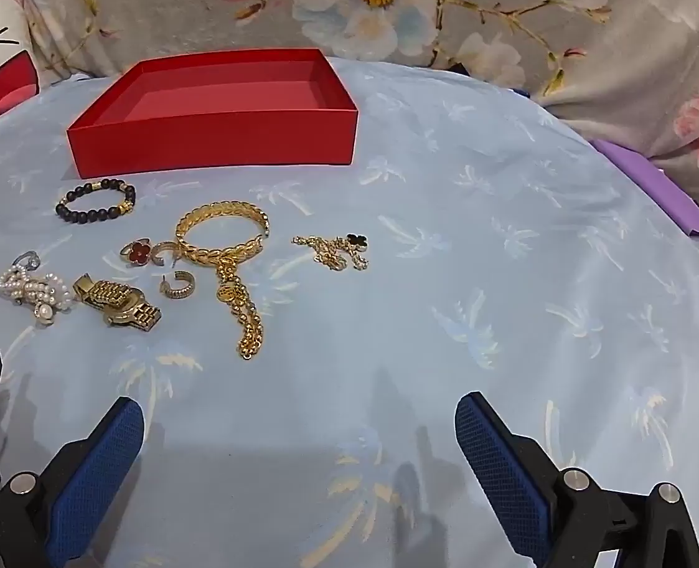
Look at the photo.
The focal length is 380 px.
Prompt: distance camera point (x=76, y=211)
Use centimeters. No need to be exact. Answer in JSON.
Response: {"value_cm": 23}

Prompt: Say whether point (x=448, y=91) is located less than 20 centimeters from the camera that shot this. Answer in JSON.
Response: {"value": false}

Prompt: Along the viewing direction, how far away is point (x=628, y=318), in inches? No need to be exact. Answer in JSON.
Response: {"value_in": 9}

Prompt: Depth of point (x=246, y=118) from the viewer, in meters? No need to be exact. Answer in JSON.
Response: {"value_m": 0.27}

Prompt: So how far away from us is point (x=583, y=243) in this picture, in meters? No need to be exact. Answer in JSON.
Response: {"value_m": 0.28}

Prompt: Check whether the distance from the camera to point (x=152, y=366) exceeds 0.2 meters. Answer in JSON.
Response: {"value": false}

